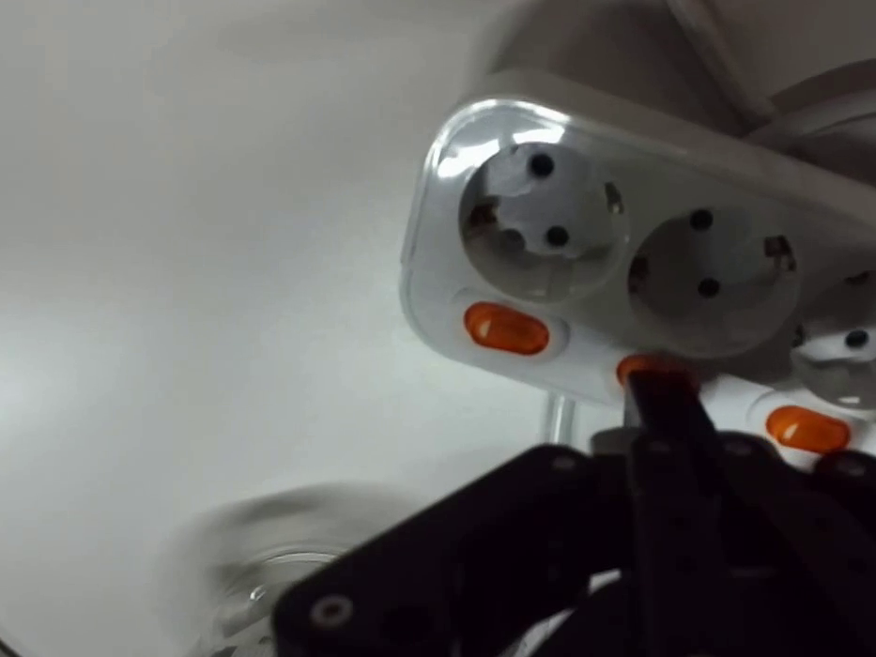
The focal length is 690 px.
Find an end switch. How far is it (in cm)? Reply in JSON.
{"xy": [505, 328], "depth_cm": 17.5}
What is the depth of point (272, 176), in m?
0.215
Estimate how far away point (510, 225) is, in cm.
17.0
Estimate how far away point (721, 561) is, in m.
0.089
